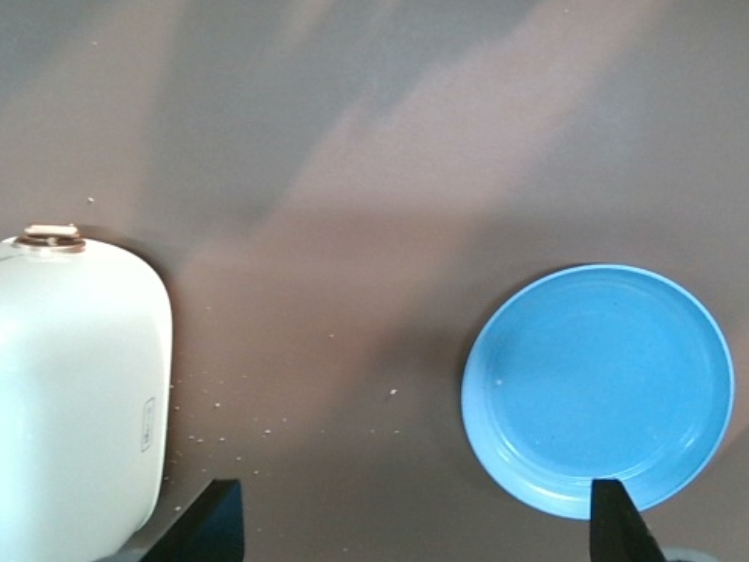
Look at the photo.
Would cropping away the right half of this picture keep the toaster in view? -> Yes
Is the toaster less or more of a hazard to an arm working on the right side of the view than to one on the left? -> Less
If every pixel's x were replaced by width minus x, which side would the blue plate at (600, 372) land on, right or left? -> Left
